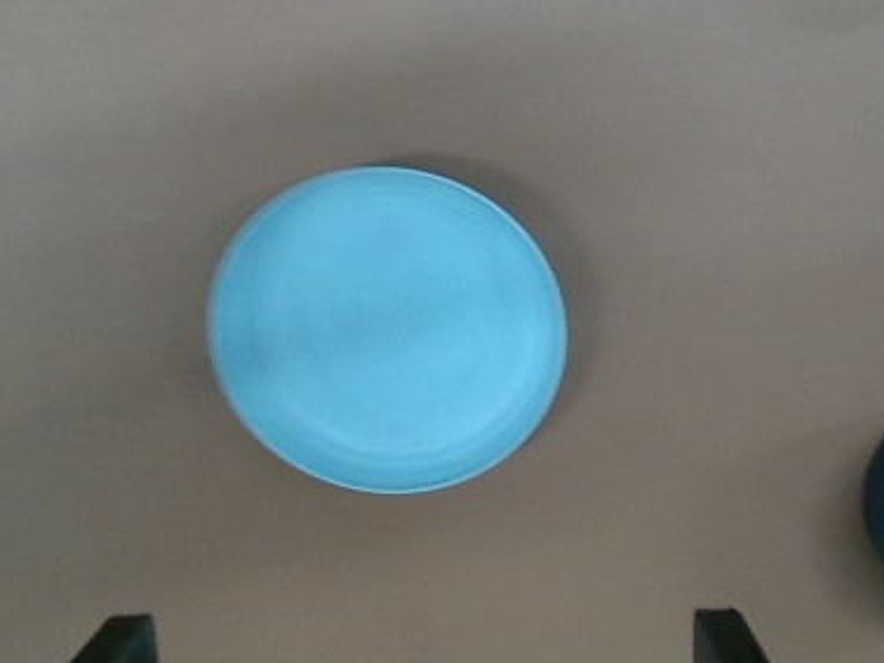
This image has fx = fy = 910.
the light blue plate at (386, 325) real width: 206mm
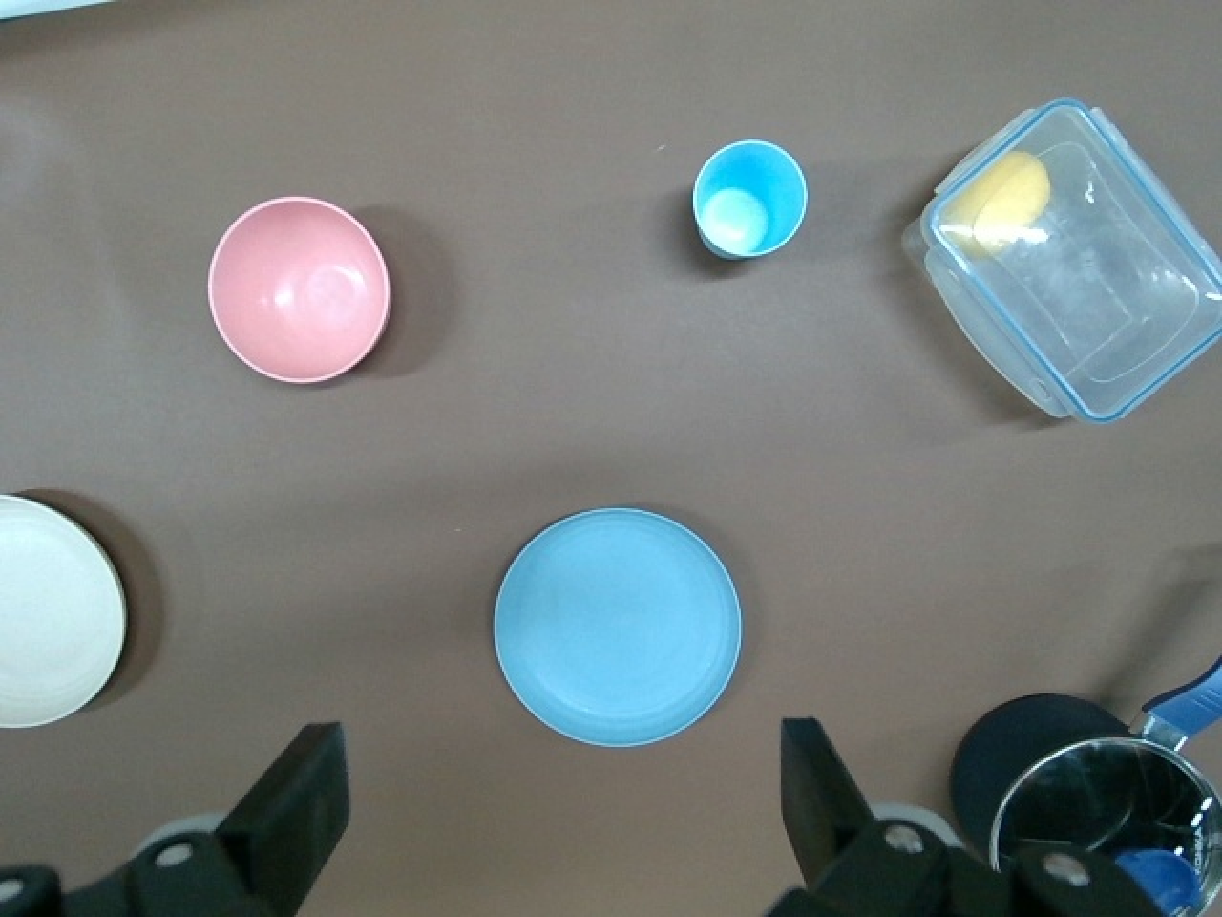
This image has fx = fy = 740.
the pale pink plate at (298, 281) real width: 132mm
